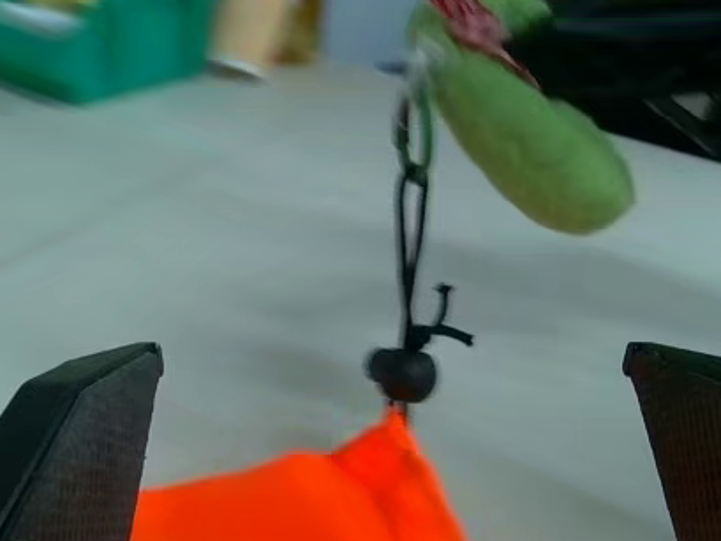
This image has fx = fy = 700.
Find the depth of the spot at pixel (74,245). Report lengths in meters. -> 0.32m
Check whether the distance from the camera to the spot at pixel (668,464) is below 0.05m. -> No
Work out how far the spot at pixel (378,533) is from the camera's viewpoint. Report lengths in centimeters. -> 18cm
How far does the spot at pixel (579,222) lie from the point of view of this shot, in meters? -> 0.16m
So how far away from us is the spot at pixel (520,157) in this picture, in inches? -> 6in
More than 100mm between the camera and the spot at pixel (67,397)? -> No
